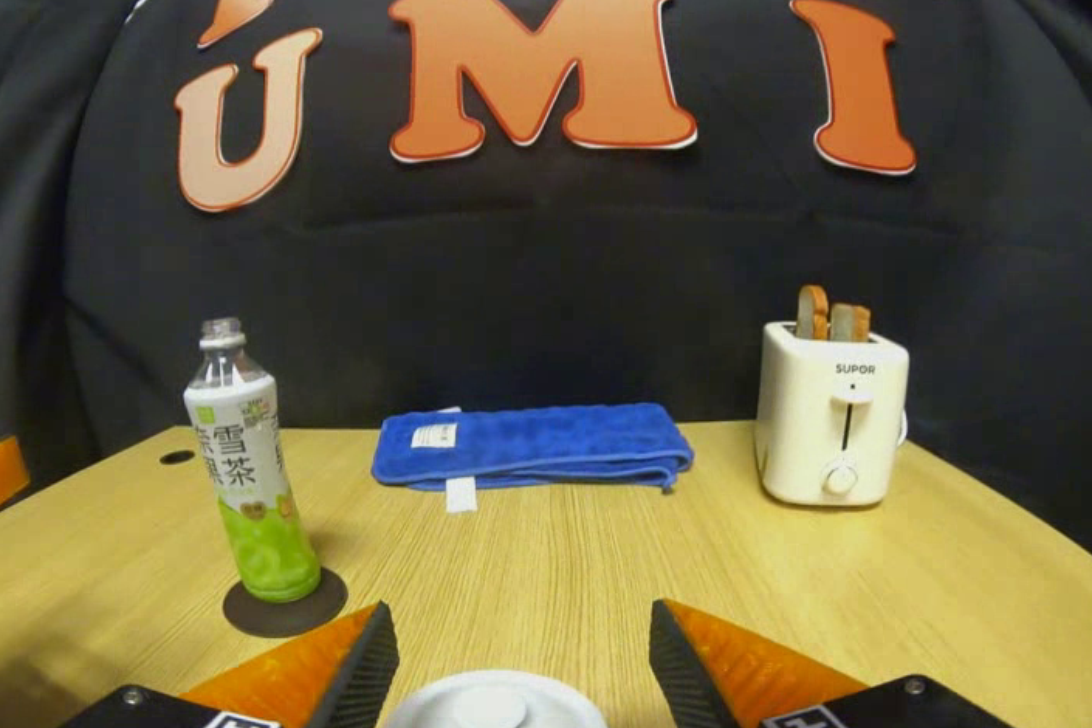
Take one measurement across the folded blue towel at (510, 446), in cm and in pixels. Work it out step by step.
Actual size ≈ 38.5 cm
Opposite edges: (376, 449), (689, 444)
Apparent size = √((689 - 376)² + (449 - 444)²) = 313 px
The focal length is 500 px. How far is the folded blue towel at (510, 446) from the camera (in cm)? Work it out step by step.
Depth = focal length × actual size / apparent size = 500 × 38.5 / 313 = 61.5 cm
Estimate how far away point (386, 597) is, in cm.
32.9
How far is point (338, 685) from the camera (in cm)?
9.2
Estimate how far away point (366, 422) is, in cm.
74.5
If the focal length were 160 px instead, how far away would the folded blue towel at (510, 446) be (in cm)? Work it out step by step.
Depth = focal length × actual size / apparent size = 160 × 38.5 / 313 = 19.7 cm
